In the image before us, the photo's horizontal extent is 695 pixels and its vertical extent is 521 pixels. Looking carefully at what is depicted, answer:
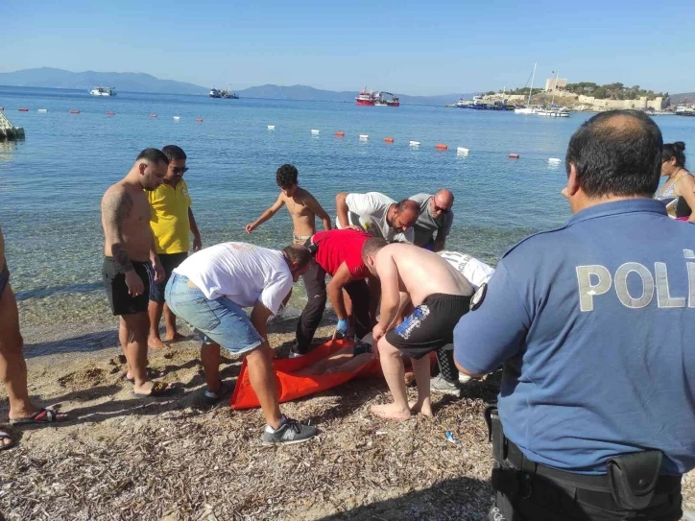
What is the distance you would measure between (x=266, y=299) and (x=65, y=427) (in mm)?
1839

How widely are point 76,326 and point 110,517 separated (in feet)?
13.9

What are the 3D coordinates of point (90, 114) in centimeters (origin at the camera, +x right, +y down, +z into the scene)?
(-2818, -1601, 5406)

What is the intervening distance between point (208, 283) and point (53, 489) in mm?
1537

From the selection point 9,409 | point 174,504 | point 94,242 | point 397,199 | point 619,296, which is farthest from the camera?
point 397,199

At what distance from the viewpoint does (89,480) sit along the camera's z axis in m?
3.07

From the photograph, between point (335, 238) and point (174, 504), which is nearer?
point (174, 504)

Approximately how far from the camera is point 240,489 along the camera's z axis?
9.88 feet

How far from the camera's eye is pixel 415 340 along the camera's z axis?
3.39 meters

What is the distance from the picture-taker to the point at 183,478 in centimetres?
311

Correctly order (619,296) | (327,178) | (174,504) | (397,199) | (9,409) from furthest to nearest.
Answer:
(327,178) → (397,199) → (9,409) → (174,504) → (619,296)

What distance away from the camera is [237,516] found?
2.80 m

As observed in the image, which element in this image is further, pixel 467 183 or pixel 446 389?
pixel 467 183

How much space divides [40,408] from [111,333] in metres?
2.36

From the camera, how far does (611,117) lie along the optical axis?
1515mm

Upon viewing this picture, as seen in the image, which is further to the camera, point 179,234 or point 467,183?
point 467,183

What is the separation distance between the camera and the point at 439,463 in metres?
3.30

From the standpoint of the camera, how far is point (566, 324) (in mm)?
1429

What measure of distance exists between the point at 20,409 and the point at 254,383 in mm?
1851

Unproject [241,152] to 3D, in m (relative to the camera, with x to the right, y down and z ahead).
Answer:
(-6.09, -6.23, 28.30)

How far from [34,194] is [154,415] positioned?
14003mm

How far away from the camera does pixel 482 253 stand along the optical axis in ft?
35.3

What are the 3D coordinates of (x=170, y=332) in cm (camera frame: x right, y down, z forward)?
(-208, 85, 579)
